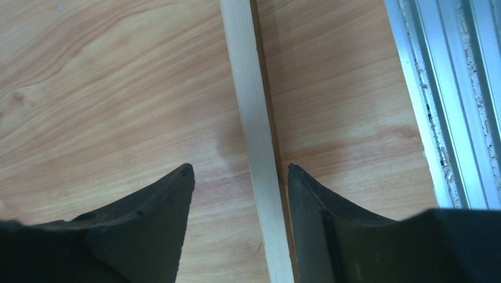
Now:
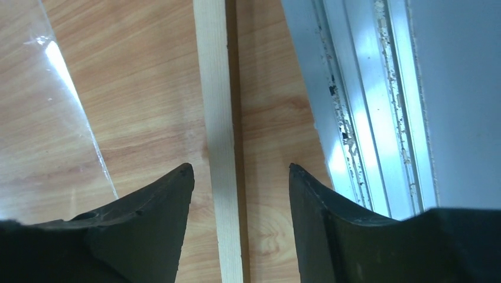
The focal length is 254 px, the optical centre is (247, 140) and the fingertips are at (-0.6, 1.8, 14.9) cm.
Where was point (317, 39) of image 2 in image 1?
[414, 70]
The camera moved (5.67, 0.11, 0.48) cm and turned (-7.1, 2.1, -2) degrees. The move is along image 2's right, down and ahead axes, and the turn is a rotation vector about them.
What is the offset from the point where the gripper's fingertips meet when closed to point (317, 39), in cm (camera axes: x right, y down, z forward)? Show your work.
Match in image 1: (414, 70)
Lens distortion: small
Without the rotation = (414, 70) rotated by (7.1, -2.1, 2) degrees = (410, 43)
Parallax in x = 410 − 317 = 93 px
Pixels from centre = 410 − 247 = 163 px
Depth = (focal length × move right − pixels from centre × move ahead) / parallax = (254 × 5.67 − 163 × 0.48) / 93 = (1440.18 − 78.24) / 93 = 1361.94 / 93 = 14.6 cm
Right of the camera = (x − centre x) × depth / focal length = (317 − 247) × 14.6 / 254 = 4.0 cm
Down from the camera = (y − centre y) × depth / focal length = (39 − 140) × 14.6 / 254 = -5.8 cm
From the fingertips = (right, down, depth) − fingertips = (4.0, -5.8, 14.6) − (-0.6, 1.8, 14.9) = (4.6, -7.6, -0.3) cm
If I closed now, would that point be between the fingertips? no
